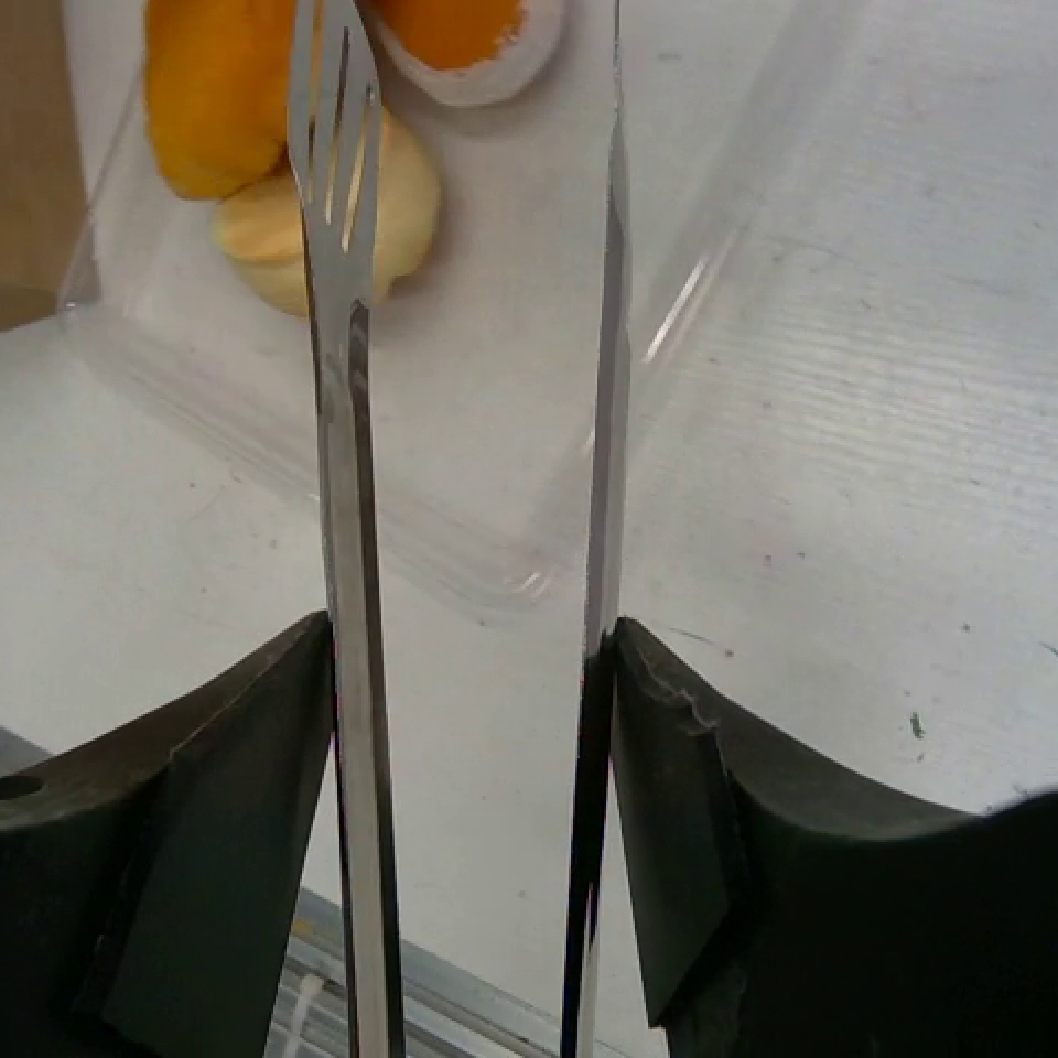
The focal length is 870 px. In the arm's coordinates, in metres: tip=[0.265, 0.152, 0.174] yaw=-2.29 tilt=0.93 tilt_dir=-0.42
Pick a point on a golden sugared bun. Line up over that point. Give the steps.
Golden sugared bun: at (470, 54)
Going straight down, the gripper lands at: (658, 583)
Offset right in the picture ≈ -0.049 m
Offset up in the picture ≈ 0.167 m
Picture right, in the arm's axes = (cos(yaw), sin(yaw)) = (cos(-2.29), sin(-2.29)) = (-0.659, -0.752)
Picture up, in the arm's axes = (-sin(yaw), cos(yaw)) = (0.752, -0.659)
Move = offset right × picture right + offset up × picture up = -0.049 × (-0.659, -0.752) + 0.167 × (0.752, -0.659) = (0.158, -0.073) m
Goal = tip + move = (0.265, 0.152) + (0.158, -0.073) = (0.423, 0.079) m
Distance to move = √(0.158² + (-0.073)²) = 0.174 m
Lined up before the move (within 0.02 m)? 0.174 ≥ 0.02, so no
